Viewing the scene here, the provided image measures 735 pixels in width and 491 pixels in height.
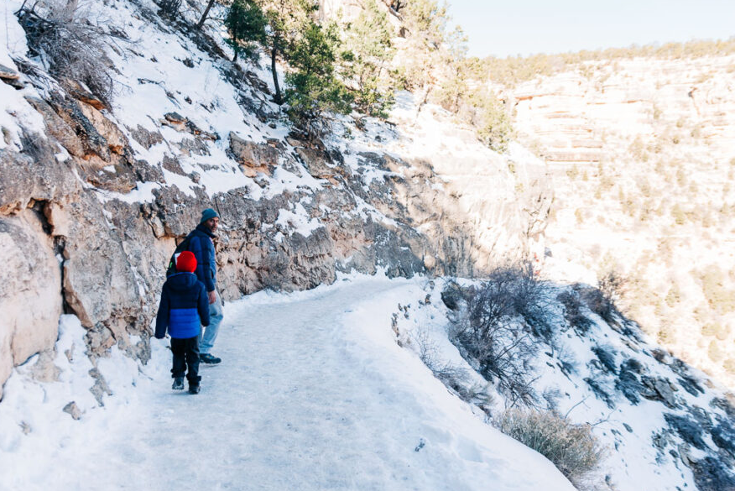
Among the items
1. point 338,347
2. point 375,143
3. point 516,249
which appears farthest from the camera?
point 516,249

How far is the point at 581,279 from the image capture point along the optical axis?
109 ft

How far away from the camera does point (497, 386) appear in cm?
1180

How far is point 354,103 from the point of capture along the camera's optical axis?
22904mm

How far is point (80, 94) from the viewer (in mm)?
7325

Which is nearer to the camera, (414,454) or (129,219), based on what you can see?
(414,454)

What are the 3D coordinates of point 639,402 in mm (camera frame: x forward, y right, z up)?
(16742, 10944, -6288)

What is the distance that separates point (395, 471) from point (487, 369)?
9.20 meters

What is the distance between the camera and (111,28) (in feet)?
39.2

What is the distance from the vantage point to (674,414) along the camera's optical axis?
671 inches

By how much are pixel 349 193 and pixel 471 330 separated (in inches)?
300

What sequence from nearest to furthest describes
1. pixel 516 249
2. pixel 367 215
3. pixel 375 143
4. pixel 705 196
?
1. pixel 367 215
2. pixel 375 143
3. pixel 516 249
4. pixel 705 196

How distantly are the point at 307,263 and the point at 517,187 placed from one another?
22.0 m

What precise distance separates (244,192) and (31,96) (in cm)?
604

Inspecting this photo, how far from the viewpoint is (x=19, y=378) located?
3.73 m

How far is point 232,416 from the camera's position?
4586 mm

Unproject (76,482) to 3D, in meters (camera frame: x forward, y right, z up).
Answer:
(3.27, -2.28, -1.85)

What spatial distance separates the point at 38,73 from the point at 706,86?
59.6 m

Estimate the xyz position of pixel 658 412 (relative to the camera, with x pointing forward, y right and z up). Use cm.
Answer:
(1675, 1168, -669)

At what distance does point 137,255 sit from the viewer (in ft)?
22.6

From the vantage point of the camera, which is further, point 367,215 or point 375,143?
point 375,143

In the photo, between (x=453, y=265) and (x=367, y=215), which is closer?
(x=367, y=215)

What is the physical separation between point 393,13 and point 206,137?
33.5 metres
